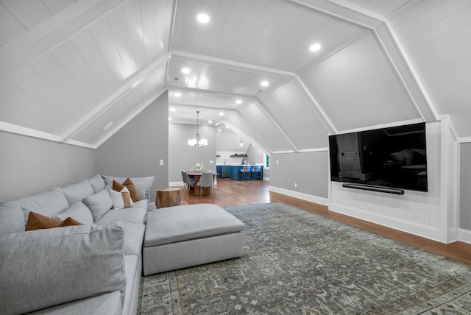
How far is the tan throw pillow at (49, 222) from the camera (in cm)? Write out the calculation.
Edges: (24, 230), (82, 224)
Physical size ≈ 35.7 cm
Size in the image = √((82 − 24)² + (230 − 224)²) = 58 px
Focal length ≈ 210 px
Depth = focal length × physical size / size in the image = 210 × 35.7 / 58 = 129.3 cm
